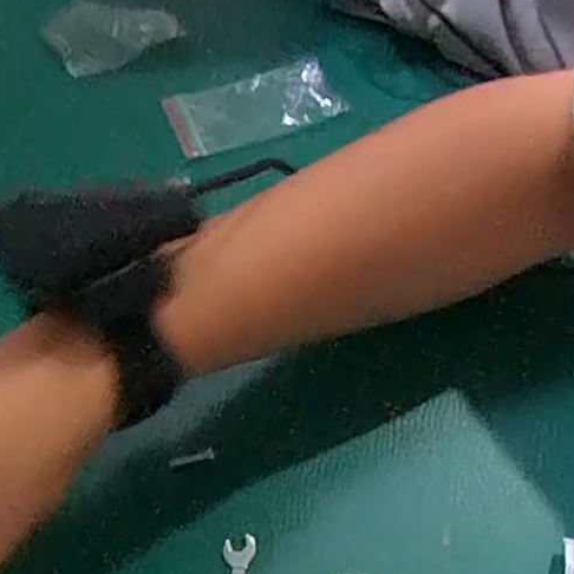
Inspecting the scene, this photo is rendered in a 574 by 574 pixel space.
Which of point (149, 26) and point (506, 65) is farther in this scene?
point (149, 26)

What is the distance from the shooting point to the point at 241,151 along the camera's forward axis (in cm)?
47.8

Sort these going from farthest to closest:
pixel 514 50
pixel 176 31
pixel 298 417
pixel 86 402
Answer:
pixel 176 31 → pixel 514 50 → pixel 298 417 → pixel 86 402

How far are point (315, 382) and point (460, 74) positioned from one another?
0.960 ft

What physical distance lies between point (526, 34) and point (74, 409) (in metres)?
0.395

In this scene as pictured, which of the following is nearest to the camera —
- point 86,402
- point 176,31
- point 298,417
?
point 86,402

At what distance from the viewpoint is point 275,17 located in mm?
597

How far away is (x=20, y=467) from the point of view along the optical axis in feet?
0.751

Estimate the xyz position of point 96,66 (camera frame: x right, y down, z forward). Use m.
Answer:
(-0.148, -0.170, 0.548)

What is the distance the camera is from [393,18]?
1.738 feet

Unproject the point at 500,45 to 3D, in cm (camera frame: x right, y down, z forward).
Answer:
(14.5, -16.5, 49.1)

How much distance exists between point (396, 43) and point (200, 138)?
171 millimetres

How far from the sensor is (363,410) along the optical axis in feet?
1.094

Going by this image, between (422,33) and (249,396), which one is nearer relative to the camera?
(249,396)

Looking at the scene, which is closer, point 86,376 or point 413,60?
point 86,376

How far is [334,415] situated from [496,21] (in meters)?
0.308

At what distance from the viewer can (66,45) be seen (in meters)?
0.553

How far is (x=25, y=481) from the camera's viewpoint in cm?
23.0

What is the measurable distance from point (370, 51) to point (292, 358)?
0.963 ft

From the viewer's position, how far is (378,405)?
1.099 ft

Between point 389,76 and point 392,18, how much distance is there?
0.042 metres

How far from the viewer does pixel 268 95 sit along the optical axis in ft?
1.673

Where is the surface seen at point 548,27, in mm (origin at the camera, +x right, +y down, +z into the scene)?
(168, -166, 464)
